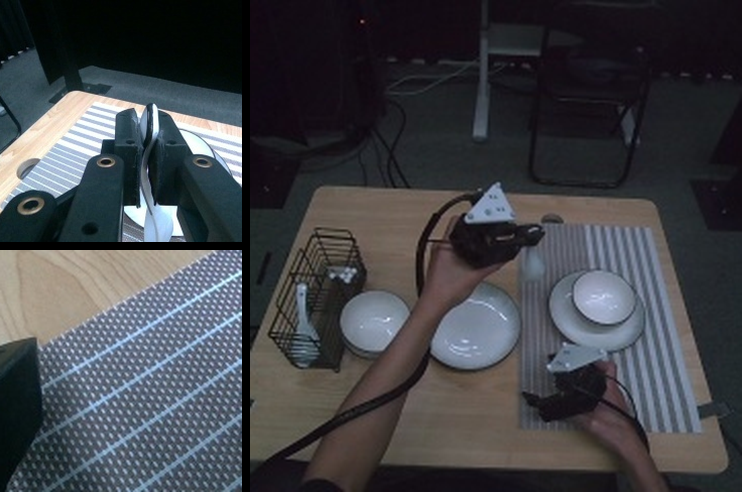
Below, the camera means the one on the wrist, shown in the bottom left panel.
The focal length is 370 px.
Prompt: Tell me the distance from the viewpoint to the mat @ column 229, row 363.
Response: 10.8 cm.

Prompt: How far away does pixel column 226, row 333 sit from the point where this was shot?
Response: 11.2 cm.

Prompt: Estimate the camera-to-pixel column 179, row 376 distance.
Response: 10.7 cm.

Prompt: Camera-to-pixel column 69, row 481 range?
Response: 9.7 cm.

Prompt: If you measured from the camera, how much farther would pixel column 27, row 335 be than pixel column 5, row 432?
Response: 4.1 cm.

